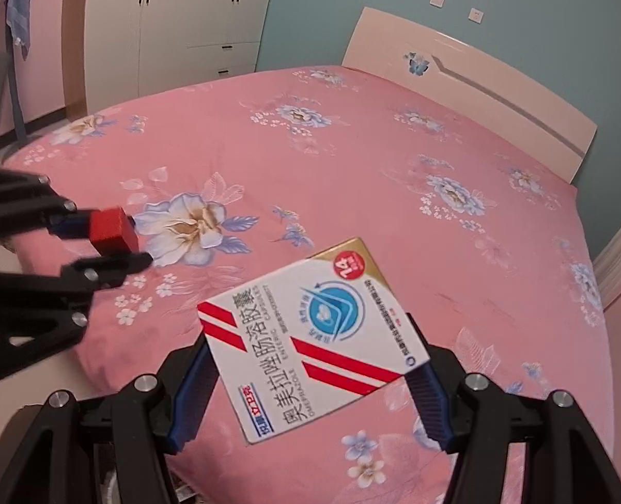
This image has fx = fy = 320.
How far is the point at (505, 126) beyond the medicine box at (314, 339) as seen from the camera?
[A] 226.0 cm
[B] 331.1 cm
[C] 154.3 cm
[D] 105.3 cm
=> C
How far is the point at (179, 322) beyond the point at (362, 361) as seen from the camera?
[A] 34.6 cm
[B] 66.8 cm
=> A
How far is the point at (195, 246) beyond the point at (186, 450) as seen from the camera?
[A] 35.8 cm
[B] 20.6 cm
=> B
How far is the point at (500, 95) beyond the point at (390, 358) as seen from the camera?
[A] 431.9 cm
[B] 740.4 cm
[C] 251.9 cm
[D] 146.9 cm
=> D
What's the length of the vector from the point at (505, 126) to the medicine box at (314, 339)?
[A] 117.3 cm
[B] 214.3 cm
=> B
